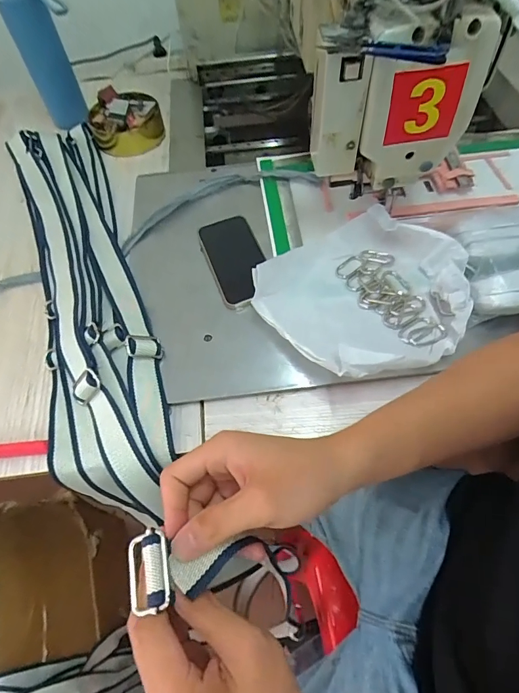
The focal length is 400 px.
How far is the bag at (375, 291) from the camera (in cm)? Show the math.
Edges: (252, 299), (473, 301)
Actual size ≈ 26.3 cm
Size in the image = sqrt((473 - 252)^2 + (301 - 299)^2) = 221 px
Distance from the camera = focal length * actual size / size in the image = 400 * 26.3 / 221 = 47.6 cm
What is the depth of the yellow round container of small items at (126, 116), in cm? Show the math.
Edges: (88, 121), (163, 121)
Actual size ≈ 13.1 cm
Size in the image = 163 - 88 = 75 px
Distance from the camera = focal length * actual size / size in the image = 400 * 13.1 / 75 = 69.9 cm
